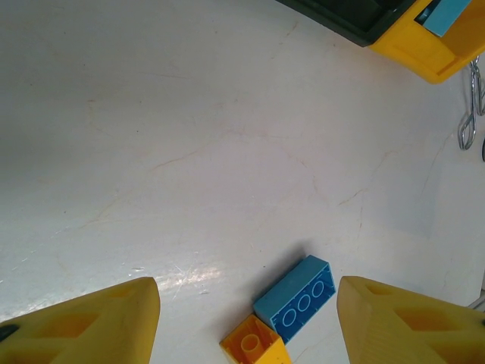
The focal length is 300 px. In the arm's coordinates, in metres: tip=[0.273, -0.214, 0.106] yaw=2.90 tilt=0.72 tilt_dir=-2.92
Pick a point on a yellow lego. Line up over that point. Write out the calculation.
Yellow lego: at (253, 349)
Where the gripper would land: (147, 227)
Offset right in the image ≈ 0.057 m
Offset up in the image ≈ -0.089 m
Image right, in the arm's axes = (cos(yaw), sin(yaw)) = (cos(2.90), sin(2.90)) = (-0.971, 0.239)
Image up, in the arm's axes = (-sin(yaw), cos(yaw)) = (-0.239, -0.971)
Move = offset right · image right + offset up · image up = 0.057 · (-0.971, 0.239) + (-0.089) · (-0.239, -0.971) = (-0.034, 0.100) m
New position = tip + move = (0.273, -0.214) + (-0.034, 0.100) = (0.239, -0.114) m
Distance to move = √((-0.034)² + 0.100²) = 0.106 m
Lined up to begin with (within 0.02 m)? 0.106 ≥ 0.02, so no
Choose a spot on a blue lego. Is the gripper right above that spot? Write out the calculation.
Blue lego: at (297, 298)
Where the gripper would land: (147, 227)
Offset right in the image ≈ 0.098 m
Offset up in the image ≈ -0.068 m
Image right, in the arm's axes = (cos(yaw), sin(yaw)) = (cos(2.90), sin(2.90)) = (-0.971, 0.239)
Image up, in the arm's axes = (-sin(yaw), cos(yaw)) = (-0.239, -0.971)
Move = offset right · image right + offset up · image up = 0.098 · (-0.971, 0.239) + (-0.068) · (-0.239, -0.971) = (-0.079, 0.089) m
New position = tip + move = (0.273, -0.214) + (-0.079, 0.089) = (0.194, -0.125) m
Distance to move = √((-0.079)² + 0.089²) = 0.119 m
Lined up (within 0.02 m)? 0.119 ≥ 0.02, so no
